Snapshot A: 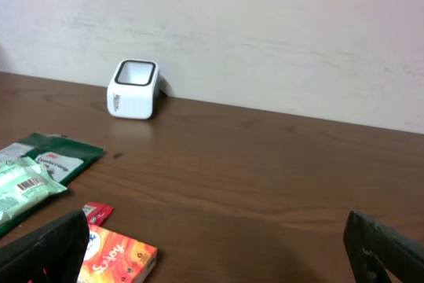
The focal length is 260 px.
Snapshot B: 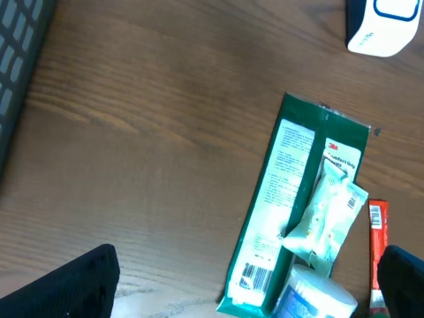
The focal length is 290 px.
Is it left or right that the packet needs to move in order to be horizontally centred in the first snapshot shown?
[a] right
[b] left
a
